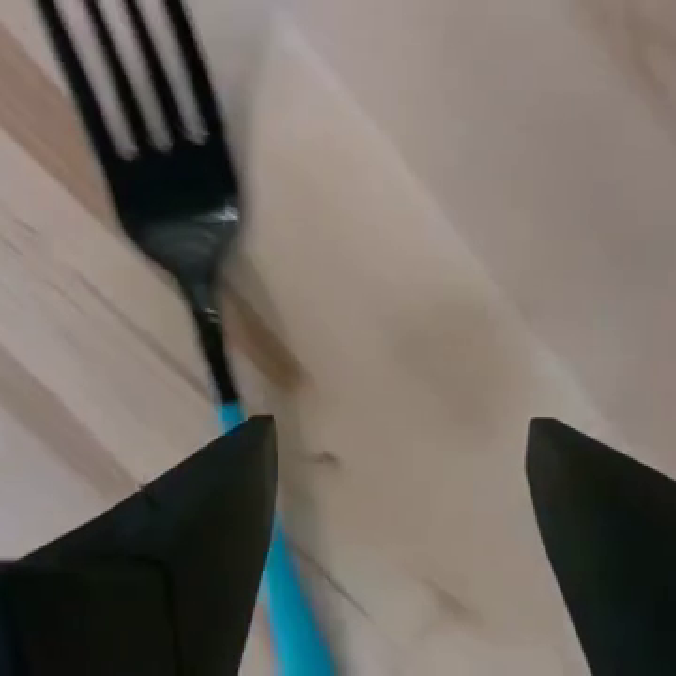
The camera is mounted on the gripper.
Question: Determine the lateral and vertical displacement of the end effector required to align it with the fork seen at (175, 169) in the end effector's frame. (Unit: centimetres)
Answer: left 4.7, up 4.7

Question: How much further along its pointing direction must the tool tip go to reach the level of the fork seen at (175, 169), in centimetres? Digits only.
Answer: 3.0

